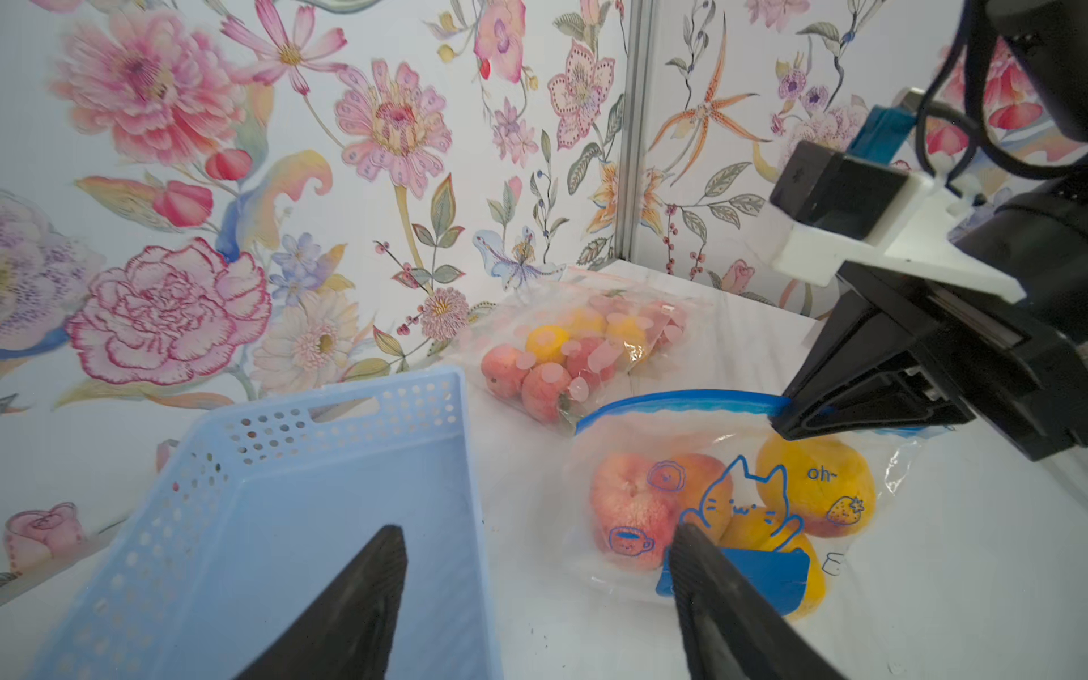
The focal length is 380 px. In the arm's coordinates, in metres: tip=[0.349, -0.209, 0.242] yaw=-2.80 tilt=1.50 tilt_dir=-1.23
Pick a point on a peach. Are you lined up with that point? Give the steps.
Peach: at (627, 505)
Spot straight below the gripper: below the picture
Error right in the picture: about 0.047 m
Error up in the picture: about 0.086 m
Picture right, in the arm's axes = (cos(yaw), sin(yaw)) = (cos(-2.80), sin(-2.80)) = (-0.942, -0.335)
Picture up, in the arm's axes = (-sin(yaw), cos(yaw)) = (0.335, -0.942)
Move = error right * picture right + error up * picture up = 0.047 * (-0.942, -0.335) + 0.086 * (0.335, -0.942) = (-0.015, -0.097) m
Target = tip + move = (0.349, -0.209) + (-0.015, -0.097) = (0.334, -0.306) m
Length of the move = sqrt((-0.015)^2 + (-0.097)^2) = 0.098 m
Lined up (within 0.02 m)? 0.098 >= 0.02, so no
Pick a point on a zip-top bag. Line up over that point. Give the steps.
Zip-top bag: at (735, 434)
Spot straight below the gripper: below the picture
Error right in the picture: about 0.104 m
Error up in the picture: about 0.096 m
Picture right, in the arm's axes = (cos(yaw), sin(yaw)) = (cos(-2.80), sin(-2.80)) = (-0.942, -0.335)
Picture up, in the arm's axes = (-sin(yaw), cos(yaw)) = (0.335, -0.942)
Move = error right * picture right + error up * picture up = 0.104 * (-0.942, -0.335) + 0.096 * (0.335, -0.942) = (-0.066, -0.125) m
Target = tip + move = (0.349, -0.209) + (-0.066, -0.125) = (0.283, -0.334) m
Length of the move = sqrt((-0.066)^2 + (-0.125)^2) = 0.141 m
Lined up before the move (within 0.02 m)? 0.141 >= 0.02, so no
